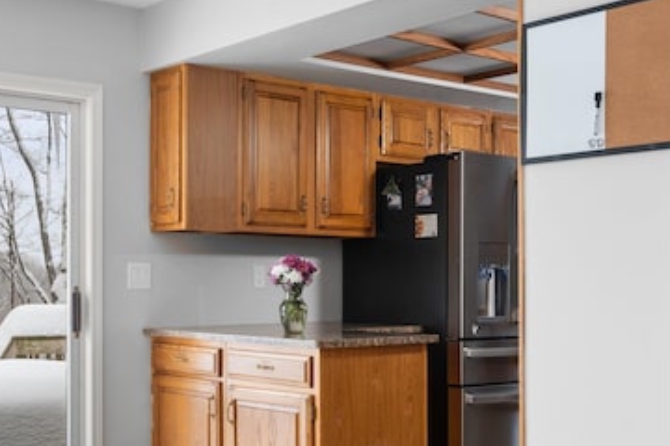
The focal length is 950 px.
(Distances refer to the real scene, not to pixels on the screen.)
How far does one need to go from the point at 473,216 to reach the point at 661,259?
209cm

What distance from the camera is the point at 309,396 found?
12.1 ft

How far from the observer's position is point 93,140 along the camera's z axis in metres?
4.34

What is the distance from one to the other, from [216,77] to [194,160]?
42cm

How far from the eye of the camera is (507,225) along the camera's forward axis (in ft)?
16.0

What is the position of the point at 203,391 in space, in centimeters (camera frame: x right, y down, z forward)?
(-58, 75, 418)

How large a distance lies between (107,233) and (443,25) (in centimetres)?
180

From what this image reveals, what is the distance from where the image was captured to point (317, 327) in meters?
4.48

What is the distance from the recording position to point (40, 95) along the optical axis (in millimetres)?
4242

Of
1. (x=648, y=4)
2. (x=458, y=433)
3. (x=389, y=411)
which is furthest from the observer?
(x=458, y=433)

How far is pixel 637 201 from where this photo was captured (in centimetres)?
271

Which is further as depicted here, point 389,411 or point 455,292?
point 455,292

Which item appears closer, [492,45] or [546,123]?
[546,123]

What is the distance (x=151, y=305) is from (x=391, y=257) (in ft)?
4.20

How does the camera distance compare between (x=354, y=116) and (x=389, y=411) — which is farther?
(x=354, y=116)

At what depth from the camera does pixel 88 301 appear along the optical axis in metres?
4.32

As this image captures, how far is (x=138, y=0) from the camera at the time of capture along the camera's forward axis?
173 inches

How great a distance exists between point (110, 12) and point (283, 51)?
0.91m

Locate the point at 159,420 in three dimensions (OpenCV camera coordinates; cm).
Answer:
(-84, 95, 446)

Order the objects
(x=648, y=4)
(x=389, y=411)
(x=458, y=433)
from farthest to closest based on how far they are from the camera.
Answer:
(x=458, y=433) → (x=389, y=411) → (x=648, y=4)

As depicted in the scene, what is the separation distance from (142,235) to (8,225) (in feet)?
2.09

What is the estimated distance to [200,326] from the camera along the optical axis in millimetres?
4642

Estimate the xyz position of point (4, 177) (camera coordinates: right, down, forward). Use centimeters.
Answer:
(-149, -21, 420)
